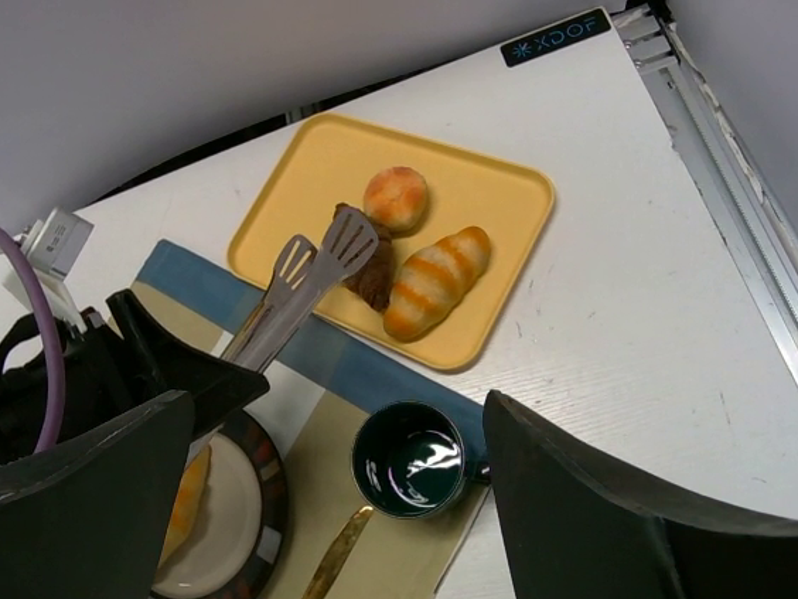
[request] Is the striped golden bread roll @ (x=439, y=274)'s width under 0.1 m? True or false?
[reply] true
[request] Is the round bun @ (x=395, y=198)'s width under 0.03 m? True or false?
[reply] false
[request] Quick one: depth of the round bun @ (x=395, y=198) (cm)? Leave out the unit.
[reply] 54.6
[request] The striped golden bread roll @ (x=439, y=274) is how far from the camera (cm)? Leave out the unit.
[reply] 50.6
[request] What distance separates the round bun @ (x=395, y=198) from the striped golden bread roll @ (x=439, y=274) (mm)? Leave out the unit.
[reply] 96
